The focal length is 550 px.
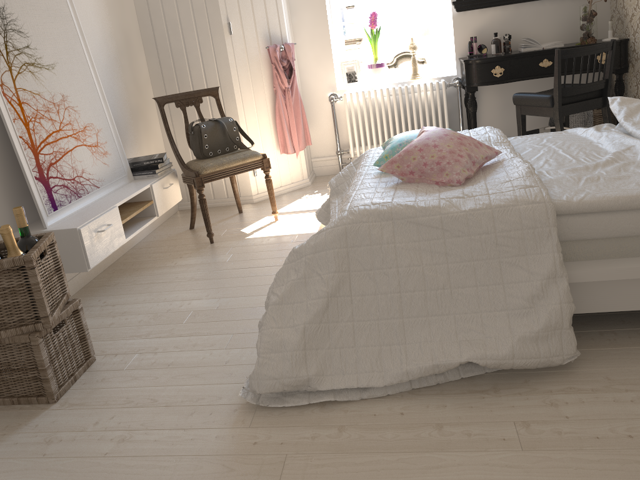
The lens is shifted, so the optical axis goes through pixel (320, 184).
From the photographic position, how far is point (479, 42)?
4.23 metres

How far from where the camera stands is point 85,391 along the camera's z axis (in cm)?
197

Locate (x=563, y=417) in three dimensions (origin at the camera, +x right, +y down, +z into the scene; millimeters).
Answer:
(669, 639, 1515)

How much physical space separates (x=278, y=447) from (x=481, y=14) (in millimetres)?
3573

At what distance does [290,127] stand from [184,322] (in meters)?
2.11

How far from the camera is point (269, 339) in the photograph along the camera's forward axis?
1.76 metres

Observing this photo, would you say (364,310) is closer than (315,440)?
No

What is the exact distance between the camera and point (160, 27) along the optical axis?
12.8 feet

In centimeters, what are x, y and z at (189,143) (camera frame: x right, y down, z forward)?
(-86, -27, 364)

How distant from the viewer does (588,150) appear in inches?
93.0

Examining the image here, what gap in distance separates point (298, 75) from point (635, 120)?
2.59m

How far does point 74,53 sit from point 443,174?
2126 millimetres

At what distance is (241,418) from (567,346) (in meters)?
1.02

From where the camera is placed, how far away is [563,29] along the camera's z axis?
4.12 m

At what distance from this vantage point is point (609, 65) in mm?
3385

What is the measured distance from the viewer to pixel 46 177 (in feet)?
8.41

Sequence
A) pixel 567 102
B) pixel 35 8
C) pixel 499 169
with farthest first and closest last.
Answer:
pixel 567 102, pixel 35 8, pixel 499 169

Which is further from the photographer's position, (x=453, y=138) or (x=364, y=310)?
(x=453, y=138)

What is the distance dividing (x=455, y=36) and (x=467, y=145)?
2372mm

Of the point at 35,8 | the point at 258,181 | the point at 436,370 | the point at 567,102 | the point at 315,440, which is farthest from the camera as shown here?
the point at 258,181

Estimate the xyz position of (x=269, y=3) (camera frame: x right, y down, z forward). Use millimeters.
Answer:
(-371, -1318, 4015)

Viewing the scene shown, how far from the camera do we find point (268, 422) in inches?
65.6

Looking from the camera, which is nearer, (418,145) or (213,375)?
(213,375)
